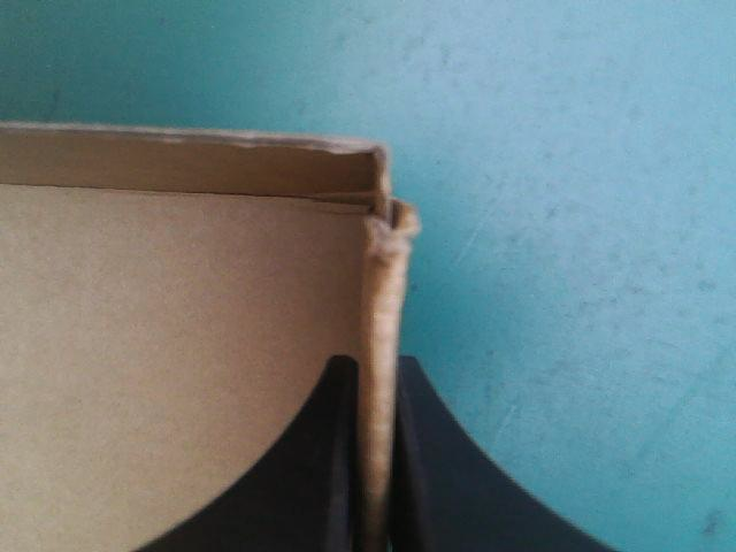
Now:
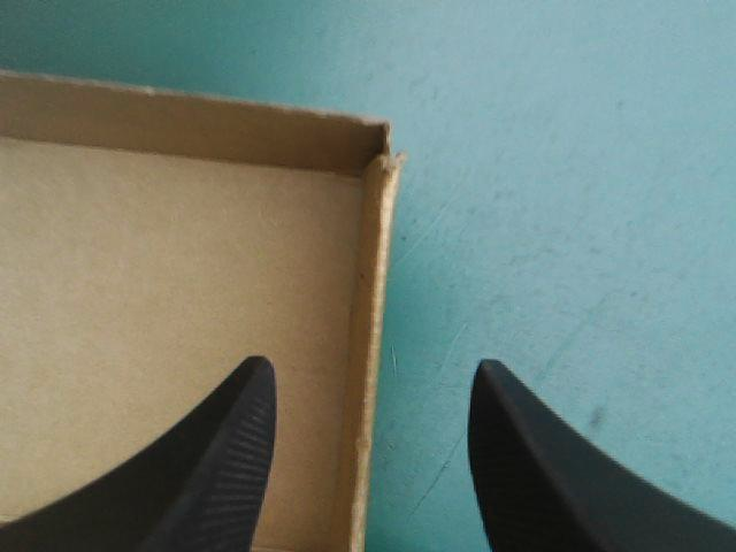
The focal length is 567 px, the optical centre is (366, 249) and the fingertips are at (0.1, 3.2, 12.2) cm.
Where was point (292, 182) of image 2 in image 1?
[251, 216]
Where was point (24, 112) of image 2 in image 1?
out of view
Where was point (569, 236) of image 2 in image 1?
[665, 266]
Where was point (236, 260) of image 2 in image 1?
[180, 333]
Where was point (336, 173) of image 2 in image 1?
[313, 200]
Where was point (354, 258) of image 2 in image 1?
[348, 322]
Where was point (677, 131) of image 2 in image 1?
out of view
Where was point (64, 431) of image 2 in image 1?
out of view
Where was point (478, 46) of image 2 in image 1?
out of view
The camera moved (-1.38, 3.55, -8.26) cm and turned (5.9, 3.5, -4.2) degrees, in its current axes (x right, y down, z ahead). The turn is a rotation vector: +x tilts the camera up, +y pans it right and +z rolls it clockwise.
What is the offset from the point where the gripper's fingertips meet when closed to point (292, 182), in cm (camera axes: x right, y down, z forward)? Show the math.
In image 1: (251, 216)
Lens distortion: small
Without the rotation = (251, 216) rotated by (-5.9, -3.5, 4.2) degrees = (215, 265)
Disparity in y = 265 - 182 = 83 px
Pixels from centre = 265 - 249 = 16 px
Depth = (focal length * move down - pixels from centre * move ahead) / disparity = (567 * 3.55 - 16 * (-8.26)) / 83 = (2012.85 - (-132.16)) / 83 = 2145.01 / 83 = 25.8 cm
Right of the camera = (x - centre x) * depth / focal length = (292 - 366) * 25.8 / 567 = -3.4 cm
Down from the camera = (y - centre y) * depth / focal length = (182 - 249) * 25.8 / 567 = -3.0 cm
Offset = (right, down, depth) - fingertips = (-3.4, -3.0, 25.8) - (0.1, 3.2, 12.2) = (-3.5, -6.2, 13.6) cm
If I closed now, would that point be between the fingertips? no
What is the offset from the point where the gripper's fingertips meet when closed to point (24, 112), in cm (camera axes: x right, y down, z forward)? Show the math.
In image 1: out of view, so can't triangulate
Depth ≈ 21.9 cm
Right of the camera = (x - centre x) * depth / focal length = (24 - 366) * 21.9 / 567 = -13.2 cm
Down from the camera = (y - centre y) * depth / focal length = (112 - 249) * 21.9 / 567 = -5.3 cm
Offset = (right, down, depth) - fingertips = (-13.2, -5.3, 21.9) - (0.1, 3.2, 12.2) = (-13.3, -8.5, 9.7) cm
If I closed now, would that point be between the fingertips? no
